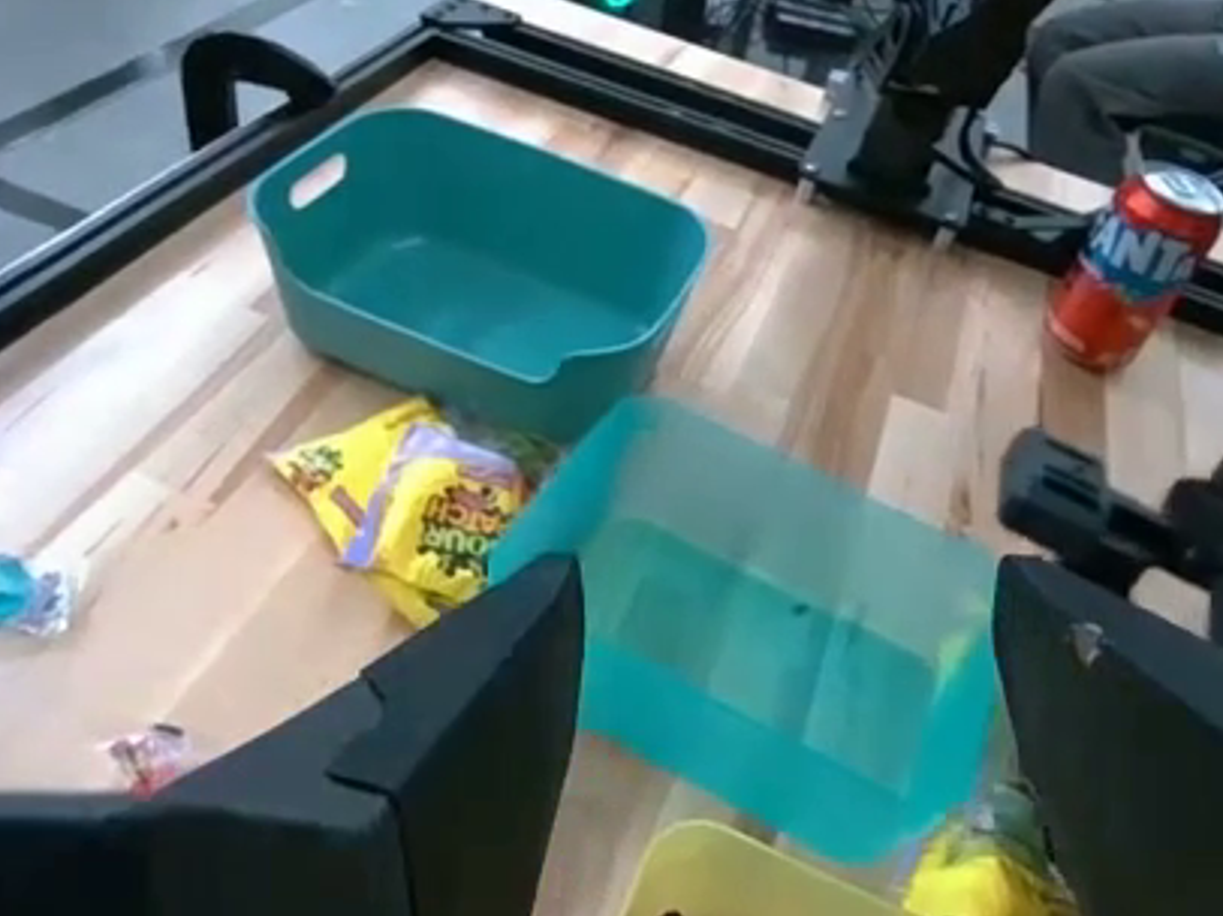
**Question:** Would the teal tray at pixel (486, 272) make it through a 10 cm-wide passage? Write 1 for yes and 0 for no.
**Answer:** 0

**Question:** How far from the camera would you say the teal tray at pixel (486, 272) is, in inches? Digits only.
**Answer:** 22.3

